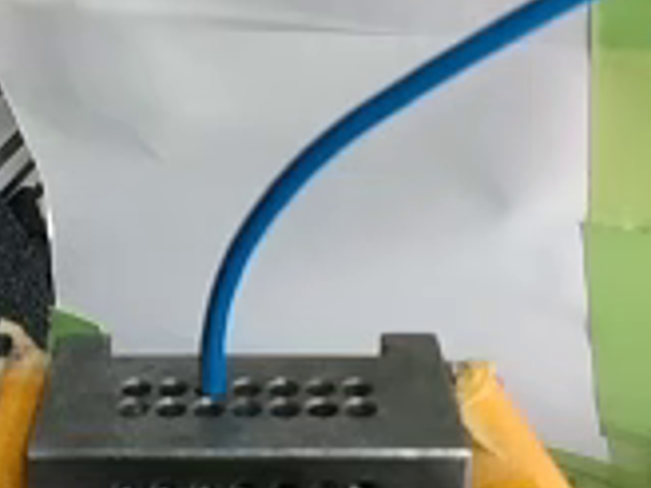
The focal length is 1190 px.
Which is more close to camera, the spot at pixel (252, 13) or the spot at pixel (204, 291)? It's the spot at pixel (252, 13).
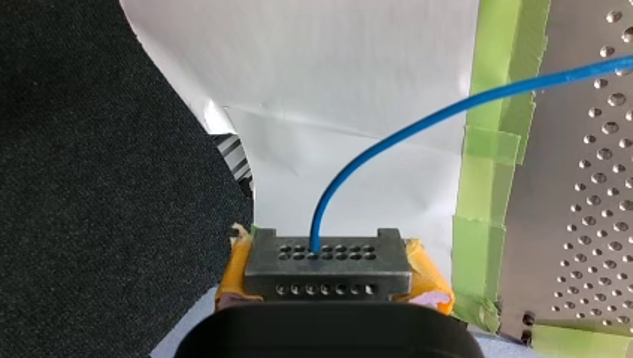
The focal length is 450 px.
Which is more close to camera, the spot at pixel (279, 173) or the spot at pixel (523, 266)? It's the spot at pixel (523, 266).
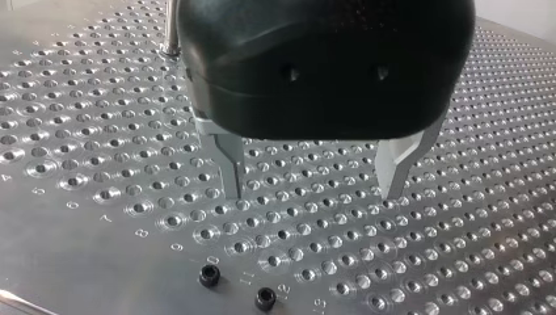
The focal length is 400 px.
Which is more close to camera, the spot at pixel (304, 246) or the spot at pixel (352, 180)? It's the spot at pixel (304, 246).
